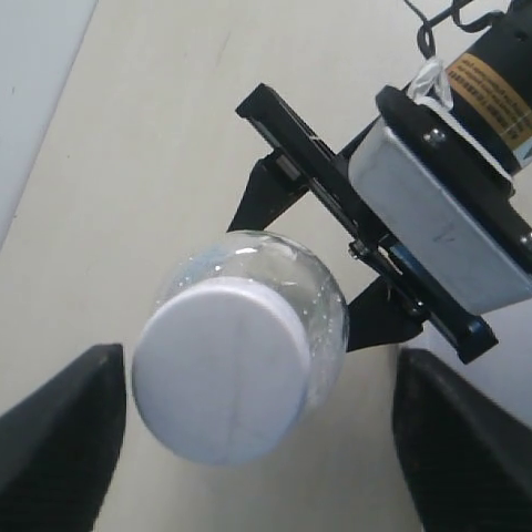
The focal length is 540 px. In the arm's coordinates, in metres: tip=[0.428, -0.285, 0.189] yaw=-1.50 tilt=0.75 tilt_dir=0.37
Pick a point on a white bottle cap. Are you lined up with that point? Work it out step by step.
White bottle cap: at (223, 354)
Where the gripper would land, going straight down: (266, 387)
Error right in the picture ~ -0.005 m
Error up in the picture ~ 0.005 m
Picture right, in the arm's axes = (cos(yaw), sin(yaw)) = (cos(-1.50), sin(-1.50)) = (0.071, -0.997)
Picture up, in the arm's axes = (-sin(yaw), cos(yaw)) = (0.997, 0.071)
Move = error right * picture right + error up * picture up = -0.005 * (0.071, -0.997) + 0.005 * (0.997, 0.071) = (0.005, 0.005) m
New position = tip + move = (0.428, -0.285) + (0.005, 0.005) = (0.433, -0.280) m
Length of the move = sqrt(0.005**2 + 0.005**2) = 0.007 m
Lined up (within 0.02 m)? 0.007 < 0.02, so yes
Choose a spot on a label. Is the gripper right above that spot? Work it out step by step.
Label: at (474, 80)
Where the gripper would land, going straight down: (266, 387)
Error right in the picture ~ 0.065 m
Error up in the picture ~ 0.127 m
Picture right, in the arm's axes = (cos(yaw), sin(yaw)) = (cos(-1.50), sin(-1.50)) = (0.071, -0.997)
Picture up, in the arm's axes = (-sin(yaw), cos(yaw)) = (0.997, 0.071)
Move = error right * picture right + error up * picture up = 0.065 * (0.071, -0.997) + 0.127 * (0.997, 0.071) = (0.131, -0.056) m
New position = tip + move = (0.428, -0.285) + (0.131, -0.056) = (0.559, -0.341) m
Length of the move = sqrt(0.131**2 + (-0.056)**2) = 0.142 m
Lined up (within 0.02 m)? 0.142 >= 0.02, so no
